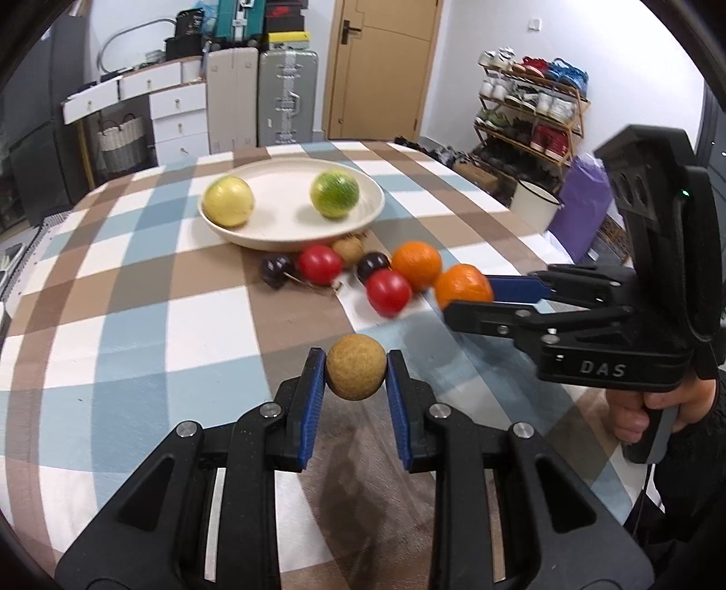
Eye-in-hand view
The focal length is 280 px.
Q: Does the point at <249, 381> appear closer to the camera than the point at <515, 424> in this picture?
A: No
Q: Could you estimate how far the point at <586, 306> is from the camera, in metres?
A: 0.140 metres
Q: What's the camera depth reading for the point at <280, 452>, in metres?
A: 0.066 metres
Q: i need the depth for the point at <247, 448>
Measure in metres.
A: 0.061 metres
Q: What's the depth to the point at <422, 132>, in metres?
A: 2.325 metres
Q: Work out how far the point at <253, 190> is from the camera's viewpoint. Measure in metres.
A: 0.311 metres
Q: Between the point at <586, 306> and the point at <422, 132>, what's the distance, in metres?
A: 2.669 metres
Q: How far from the point at <247, 448> is the point at <253, 190>, in metres?
A: 0.310 metres
